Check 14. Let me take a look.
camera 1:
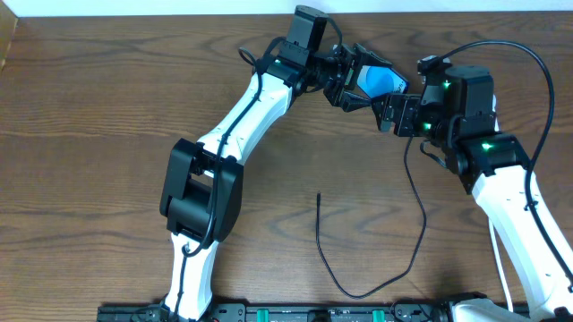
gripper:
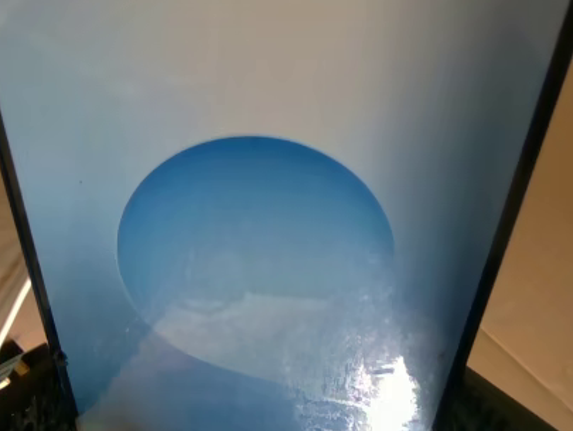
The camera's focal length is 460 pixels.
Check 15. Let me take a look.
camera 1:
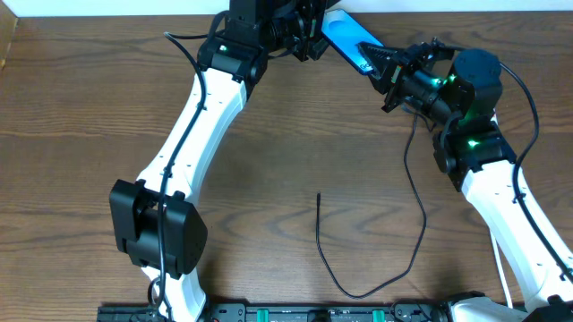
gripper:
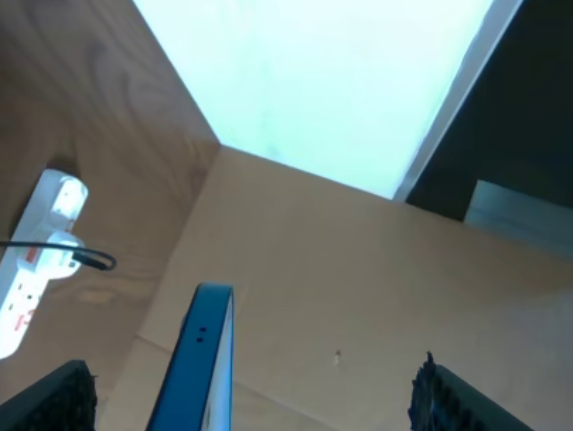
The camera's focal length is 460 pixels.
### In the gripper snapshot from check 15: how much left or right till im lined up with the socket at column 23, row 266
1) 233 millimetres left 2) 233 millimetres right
1) 233 millimetres left

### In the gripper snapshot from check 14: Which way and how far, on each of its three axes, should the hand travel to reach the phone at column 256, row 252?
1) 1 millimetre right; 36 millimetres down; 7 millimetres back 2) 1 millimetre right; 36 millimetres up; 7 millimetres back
2) 1 millimetre right; 36 millimetres up; 7 millimetres back

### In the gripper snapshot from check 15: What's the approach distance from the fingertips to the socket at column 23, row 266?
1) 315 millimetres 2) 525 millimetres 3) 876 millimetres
1) 315 millimetres

